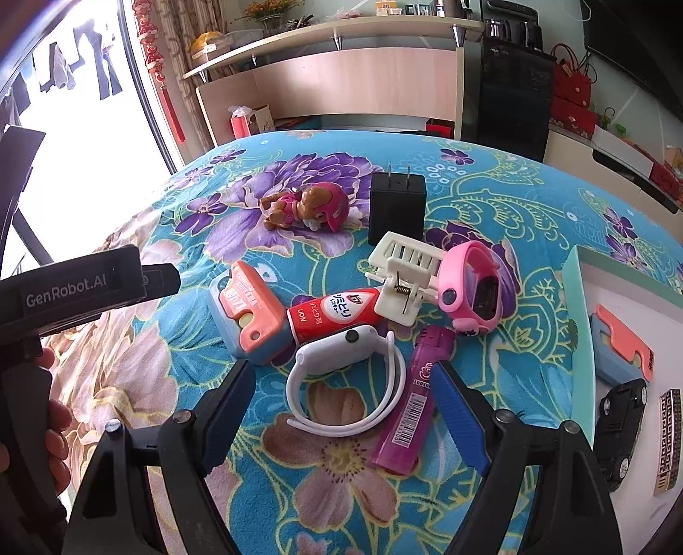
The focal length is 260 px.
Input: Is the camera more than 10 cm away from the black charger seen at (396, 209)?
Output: yep
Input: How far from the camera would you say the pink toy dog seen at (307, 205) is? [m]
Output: around 0.188 m
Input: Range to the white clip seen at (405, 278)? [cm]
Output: around 12.9 cm
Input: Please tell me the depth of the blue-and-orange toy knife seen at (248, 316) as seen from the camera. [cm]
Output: around 14.2 cm
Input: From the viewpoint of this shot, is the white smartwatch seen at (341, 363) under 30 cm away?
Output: yep
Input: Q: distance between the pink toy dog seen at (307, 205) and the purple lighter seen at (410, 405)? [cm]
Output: around 15.3 cm
